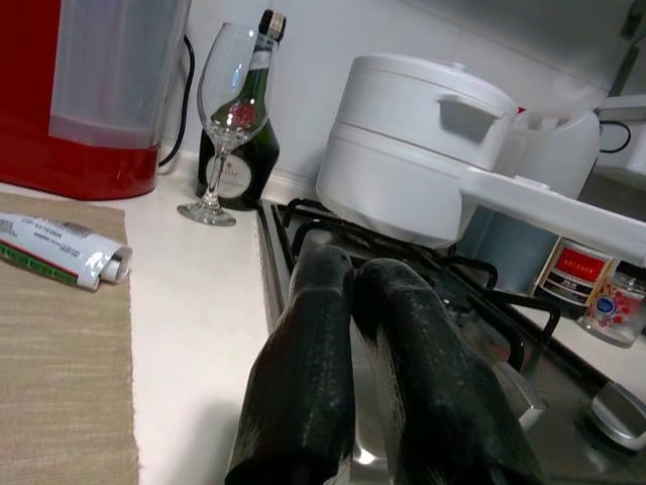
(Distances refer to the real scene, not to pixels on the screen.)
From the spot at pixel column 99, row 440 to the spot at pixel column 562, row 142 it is 55 cm.
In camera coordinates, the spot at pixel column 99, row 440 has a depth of 15 cm.
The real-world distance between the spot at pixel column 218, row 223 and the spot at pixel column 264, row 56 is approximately 20 cm.
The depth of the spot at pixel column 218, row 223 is 43 cm.
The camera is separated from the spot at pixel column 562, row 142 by 50 cm.
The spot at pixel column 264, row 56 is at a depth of 47 cm.
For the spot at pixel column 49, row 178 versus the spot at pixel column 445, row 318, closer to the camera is the spot at pixel column 445, row 318.
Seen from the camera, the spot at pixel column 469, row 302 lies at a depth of 34 cm.
